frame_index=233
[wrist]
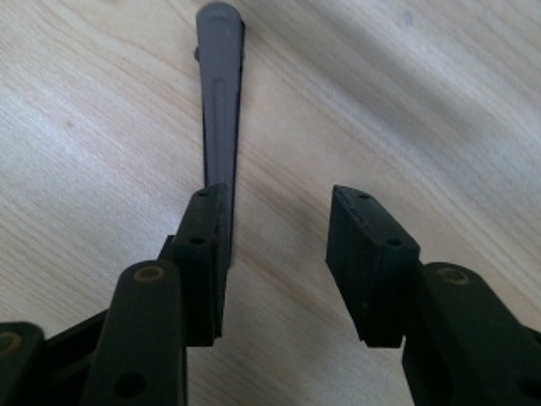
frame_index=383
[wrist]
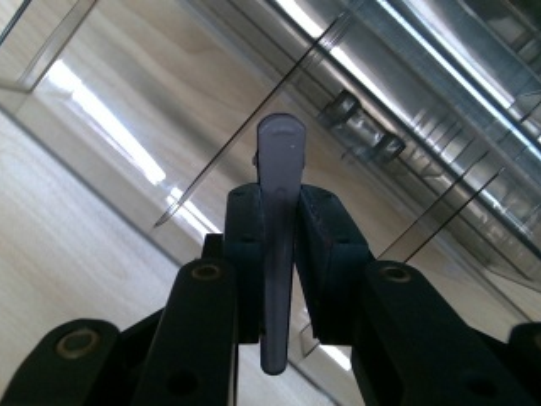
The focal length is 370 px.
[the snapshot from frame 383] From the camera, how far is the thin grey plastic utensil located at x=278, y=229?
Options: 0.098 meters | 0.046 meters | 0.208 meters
0.098 meters
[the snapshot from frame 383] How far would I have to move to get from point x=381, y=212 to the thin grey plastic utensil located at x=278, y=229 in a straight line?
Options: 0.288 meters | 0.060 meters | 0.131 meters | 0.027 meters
0.131 meters
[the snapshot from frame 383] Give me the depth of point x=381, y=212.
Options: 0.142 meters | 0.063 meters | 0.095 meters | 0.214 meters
0.214 meters
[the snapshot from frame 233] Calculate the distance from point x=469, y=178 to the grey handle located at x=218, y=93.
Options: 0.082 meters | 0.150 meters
0.082 meters
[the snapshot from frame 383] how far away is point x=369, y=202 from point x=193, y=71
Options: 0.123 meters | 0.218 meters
0.123 meters
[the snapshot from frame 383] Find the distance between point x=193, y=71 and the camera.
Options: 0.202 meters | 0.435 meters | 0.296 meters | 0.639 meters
0.202 meters
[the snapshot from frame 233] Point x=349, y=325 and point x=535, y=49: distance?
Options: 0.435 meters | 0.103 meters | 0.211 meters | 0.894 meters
0.103 meters
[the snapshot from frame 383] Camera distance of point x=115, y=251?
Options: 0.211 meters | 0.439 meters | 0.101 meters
0.211 meters
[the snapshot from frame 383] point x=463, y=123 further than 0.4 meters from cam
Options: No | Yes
No
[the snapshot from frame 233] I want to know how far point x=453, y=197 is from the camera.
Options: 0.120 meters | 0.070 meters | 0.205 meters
0.120 meters
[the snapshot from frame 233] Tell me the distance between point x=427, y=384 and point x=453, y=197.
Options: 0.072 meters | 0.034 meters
0.072 meters
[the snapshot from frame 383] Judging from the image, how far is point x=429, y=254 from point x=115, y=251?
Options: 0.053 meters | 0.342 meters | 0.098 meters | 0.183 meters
0.183 meters
